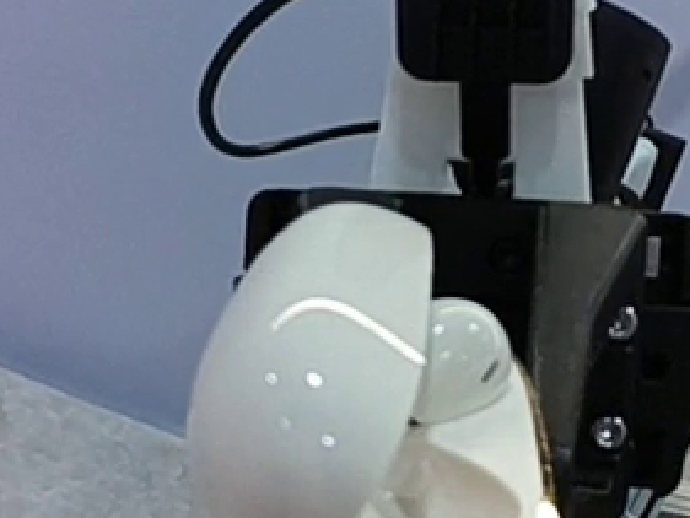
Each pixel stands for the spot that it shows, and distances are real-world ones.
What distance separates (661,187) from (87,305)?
63.7 centimetres

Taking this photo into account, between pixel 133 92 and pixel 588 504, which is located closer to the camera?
pixel 588 504

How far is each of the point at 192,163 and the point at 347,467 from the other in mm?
807

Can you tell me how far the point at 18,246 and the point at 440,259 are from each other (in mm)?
825

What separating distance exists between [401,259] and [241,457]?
2.4 centimetres

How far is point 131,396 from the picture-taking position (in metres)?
0.925

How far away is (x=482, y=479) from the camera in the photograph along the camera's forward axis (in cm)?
7.1

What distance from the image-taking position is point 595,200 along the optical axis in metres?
0.241

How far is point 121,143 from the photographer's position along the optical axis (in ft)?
2.787

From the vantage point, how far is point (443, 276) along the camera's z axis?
0.544 feet

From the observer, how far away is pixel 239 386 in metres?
0.066

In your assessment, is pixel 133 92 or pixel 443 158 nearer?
pixel 443 158

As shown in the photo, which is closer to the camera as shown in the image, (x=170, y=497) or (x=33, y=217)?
(x=170, y=497)

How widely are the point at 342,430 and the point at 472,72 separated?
0.367 feet

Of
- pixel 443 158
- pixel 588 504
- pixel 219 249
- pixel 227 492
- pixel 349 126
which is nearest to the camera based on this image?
pixel 227 492

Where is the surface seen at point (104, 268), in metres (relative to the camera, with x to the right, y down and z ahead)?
(-0.262, 0.014, 0.889)

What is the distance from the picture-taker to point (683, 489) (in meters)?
1.047

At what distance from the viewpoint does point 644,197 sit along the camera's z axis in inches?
20.08

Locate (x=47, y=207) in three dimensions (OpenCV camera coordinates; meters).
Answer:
(-0.326, -0.051, 0.878)

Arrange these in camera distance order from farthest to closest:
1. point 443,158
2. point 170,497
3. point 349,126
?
point 349,126 > point 170,497 > point 443,158

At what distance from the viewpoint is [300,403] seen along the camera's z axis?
0.064 meters

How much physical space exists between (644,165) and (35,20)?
643 millimetres

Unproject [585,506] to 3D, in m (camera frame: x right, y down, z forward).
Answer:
(0.043, 0.046, 0.145)
